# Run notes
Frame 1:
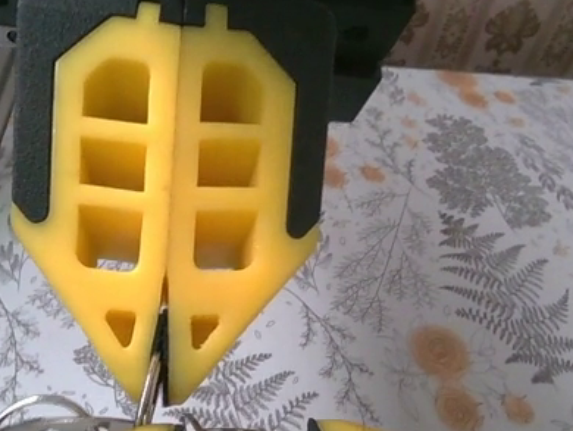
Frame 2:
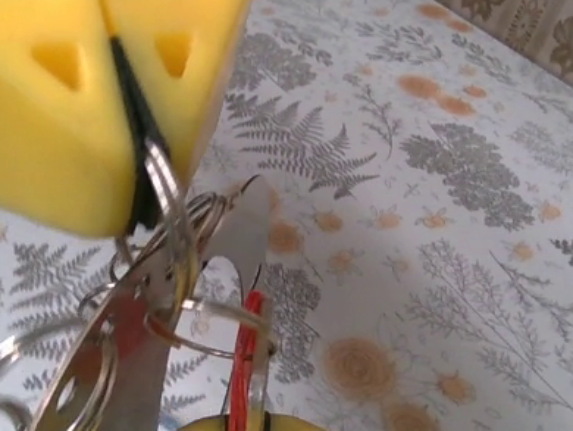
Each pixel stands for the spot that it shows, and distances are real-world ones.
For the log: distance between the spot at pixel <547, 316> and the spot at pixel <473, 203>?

0.105 m

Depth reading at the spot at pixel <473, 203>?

0.444 m

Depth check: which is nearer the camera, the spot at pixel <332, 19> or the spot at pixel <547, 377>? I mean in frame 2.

the spot at pixel <547, 377>

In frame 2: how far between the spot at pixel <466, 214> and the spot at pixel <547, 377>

0.135 m

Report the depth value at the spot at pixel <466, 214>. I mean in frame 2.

0.435 m

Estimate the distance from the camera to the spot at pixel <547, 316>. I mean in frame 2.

0.373 m

